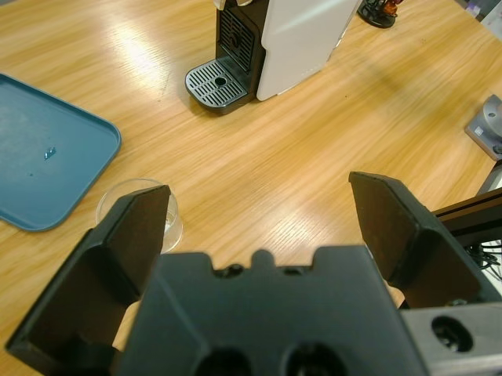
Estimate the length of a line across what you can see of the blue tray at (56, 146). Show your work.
Actual size ≈ 17.8 cm
Edge pixels: (9, 222), (64, 102)
Apparent size = √((64 − 9)² + (222 − 102)²) = 132 px
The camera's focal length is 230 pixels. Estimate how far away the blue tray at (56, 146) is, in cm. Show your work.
Depth = focal length × actual size ÷ apparent size = 230 × 17.8 ÷ 132 = 31.0 cm
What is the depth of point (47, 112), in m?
0.323
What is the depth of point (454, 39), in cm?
61.5
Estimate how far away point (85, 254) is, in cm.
6.9
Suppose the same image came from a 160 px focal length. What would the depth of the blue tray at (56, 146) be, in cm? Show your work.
Depth = focal length × actual size ÷ apparent size = 160 × 17.8 ÷ 132 = 21.6 cm
